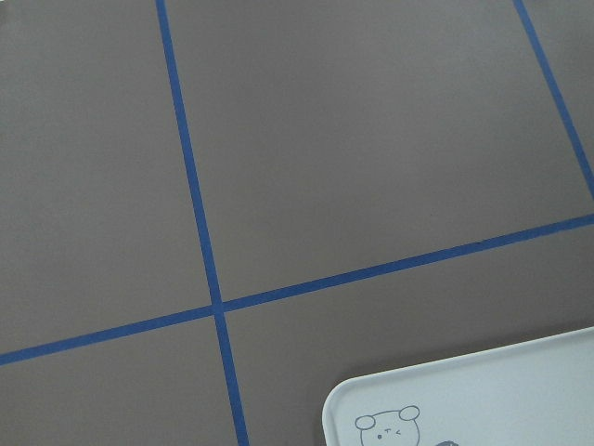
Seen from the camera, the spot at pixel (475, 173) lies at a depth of 446 millimetres.
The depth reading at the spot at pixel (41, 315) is 416 millimetres.
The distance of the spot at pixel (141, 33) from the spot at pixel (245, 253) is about 277 millimetres.
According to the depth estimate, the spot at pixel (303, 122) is 459 millimetres from the camera.
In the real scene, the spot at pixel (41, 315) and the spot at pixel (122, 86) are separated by 250 millimetres, point to point.
